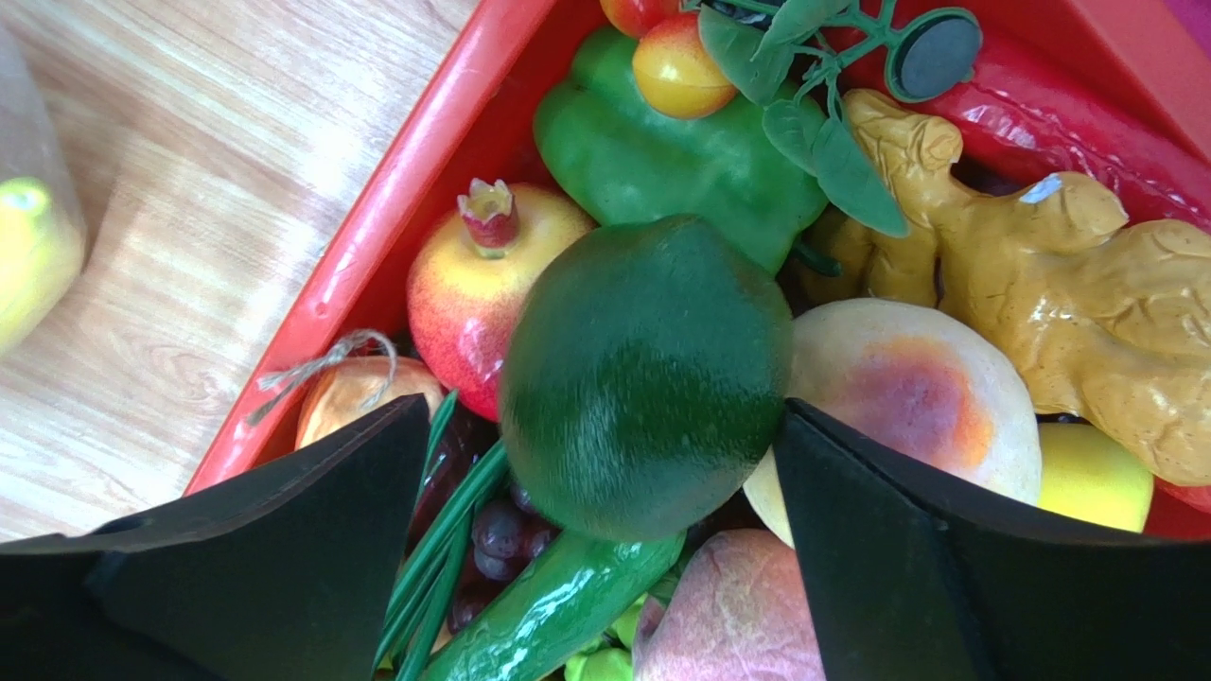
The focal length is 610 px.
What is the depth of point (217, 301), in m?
0.252
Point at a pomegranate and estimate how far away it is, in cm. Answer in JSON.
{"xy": [469, 285], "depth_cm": 17.3}
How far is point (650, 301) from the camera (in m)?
0.118
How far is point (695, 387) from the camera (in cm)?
11.8
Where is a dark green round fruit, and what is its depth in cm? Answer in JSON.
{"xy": [648, 375], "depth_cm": 11.7}
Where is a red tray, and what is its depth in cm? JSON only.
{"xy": [412, 185], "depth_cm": 15.4}
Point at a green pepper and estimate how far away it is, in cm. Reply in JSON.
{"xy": [654, 157], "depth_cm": 16.4}
